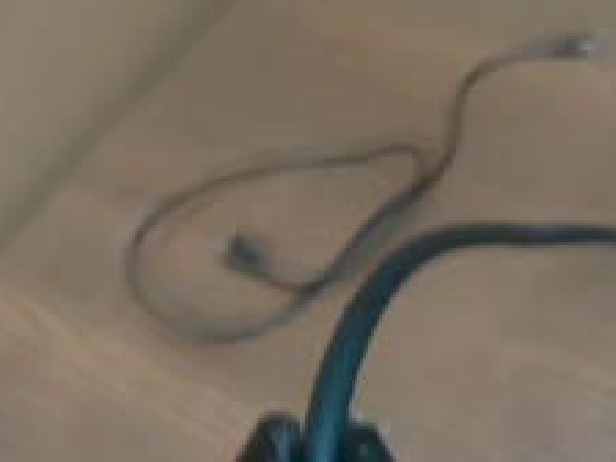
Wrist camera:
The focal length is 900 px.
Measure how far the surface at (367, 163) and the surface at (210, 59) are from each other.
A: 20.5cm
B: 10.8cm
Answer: A
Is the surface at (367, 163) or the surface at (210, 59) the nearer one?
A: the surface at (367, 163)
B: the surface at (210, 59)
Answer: A
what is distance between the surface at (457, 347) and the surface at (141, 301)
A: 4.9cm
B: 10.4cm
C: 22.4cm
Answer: C
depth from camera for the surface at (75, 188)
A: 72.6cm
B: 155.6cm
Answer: A
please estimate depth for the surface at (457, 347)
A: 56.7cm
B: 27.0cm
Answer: A
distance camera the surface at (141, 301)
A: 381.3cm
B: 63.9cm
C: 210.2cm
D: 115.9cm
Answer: B
